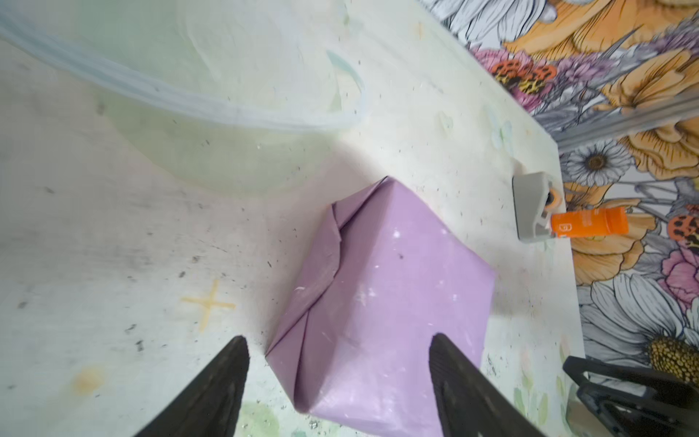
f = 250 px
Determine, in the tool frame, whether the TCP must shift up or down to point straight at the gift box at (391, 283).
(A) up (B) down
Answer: (B)
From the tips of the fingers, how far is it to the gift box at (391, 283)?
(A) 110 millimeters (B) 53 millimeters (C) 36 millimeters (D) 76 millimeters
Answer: (D)
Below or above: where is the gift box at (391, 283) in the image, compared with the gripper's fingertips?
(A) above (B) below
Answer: (A)
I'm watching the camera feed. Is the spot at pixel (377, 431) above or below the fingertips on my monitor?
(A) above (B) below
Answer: (B)
